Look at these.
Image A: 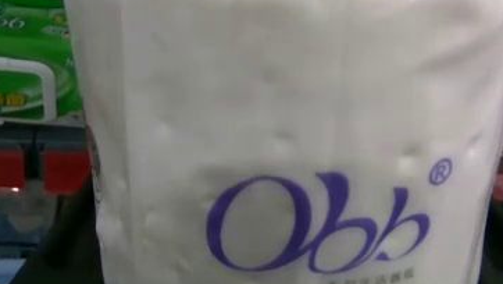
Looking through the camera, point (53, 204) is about 748 millimetres away.
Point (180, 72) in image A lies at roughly 57 millimetres from the camera.
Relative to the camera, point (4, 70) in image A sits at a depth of 336 millimetres.
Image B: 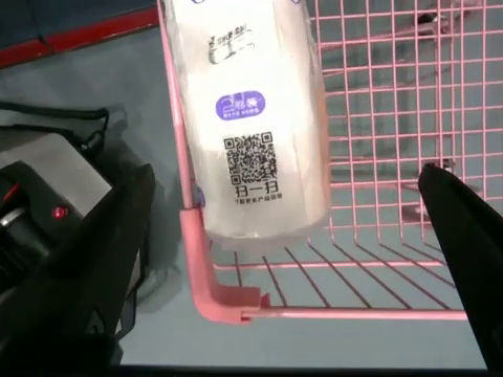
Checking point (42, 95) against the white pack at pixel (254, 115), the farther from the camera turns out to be point (42, 95).
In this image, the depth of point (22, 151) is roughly 703 millimetres.
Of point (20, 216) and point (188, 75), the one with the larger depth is point (20, 216).
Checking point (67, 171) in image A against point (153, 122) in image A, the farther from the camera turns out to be point (67, 171) in image A.
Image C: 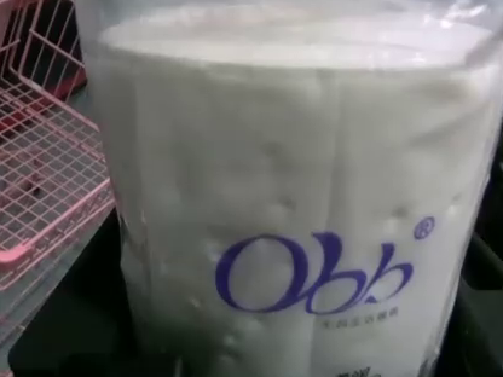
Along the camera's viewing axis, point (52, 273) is 1098 millimetres out.
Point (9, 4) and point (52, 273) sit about 716 millimetres from each other.
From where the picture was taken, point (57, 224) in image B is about 736 millimetres away.
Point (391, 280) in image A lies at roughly 71 millimetres from the camera.
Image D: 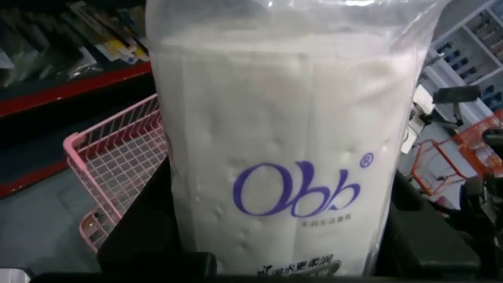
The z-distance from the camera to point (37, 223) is 978 millimetres.
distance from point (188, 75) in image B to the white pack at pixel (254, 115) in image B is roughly 45 millimetres
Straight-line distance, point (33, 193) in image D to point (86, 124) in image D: 330 millimetres.
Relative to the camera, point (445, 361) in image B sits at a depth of 1016 millimetres.
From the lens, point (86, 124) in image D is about 1128 millimetres away.
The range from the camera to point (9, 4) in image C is 670 millimetres.
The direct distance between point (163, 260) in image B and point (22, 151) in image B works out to 430 millimetres.
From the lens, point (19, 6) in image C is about 690 millimetres away.
